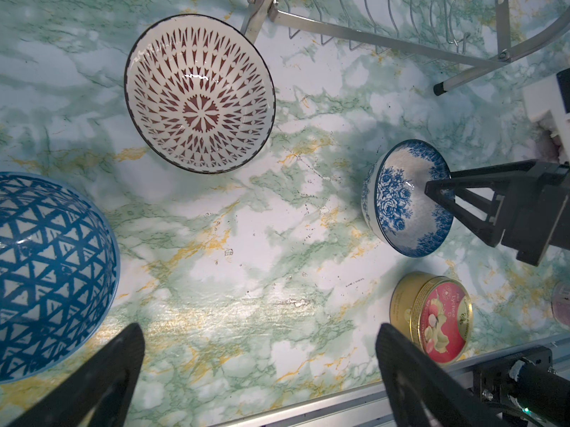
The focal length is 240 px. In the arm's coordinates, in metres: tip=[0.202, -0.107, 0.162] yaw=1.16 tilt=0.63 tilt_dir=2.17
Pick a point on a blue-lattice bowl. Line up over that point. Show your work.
Blue-lattice bowl: at (12, 264)
Going straight down, the gripper lands at: (199, 263)
Error right in the picture ≈ -0.140 m
Error up in the picture ≈ 0.012 m
Picture right, in the arm's axes = (cos(yaw), sin(yaw)) = (cos(1.16), sin(1.16)) = (0.399, 0.917)
Picture up, in the arm's axes = (-sin(yaw), cos(yaw)) = (-0.917, 0.399)
Move = error right * picture right + error up * picture up = -0.140 * (0.399, 0.917) + 0.012 * (-0.917, 0.399) = (-0.067, -0.124) m
New position = tip + move = (0.202, -0.107) + (-0.067, -0.124) = (0.135, -0.231) m
Length of the move = sqrt((-0.067)^2 + (-0.124)^2) = 0.141 m
Already lined up (within 0.02 m)? 0.141 >= 0.02, so no
